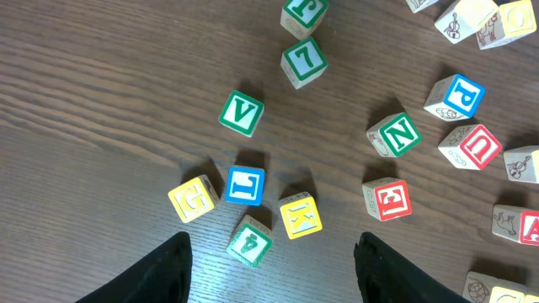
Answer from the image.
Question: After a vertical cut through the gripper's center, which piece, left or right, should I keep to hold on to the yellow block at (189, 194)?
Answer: Left.

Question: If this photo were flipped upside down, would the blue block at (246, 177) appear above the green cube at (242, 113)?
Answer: Yes.

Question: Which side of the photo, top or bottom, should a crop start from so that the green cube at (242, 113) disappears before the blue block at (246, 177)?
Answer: Top.

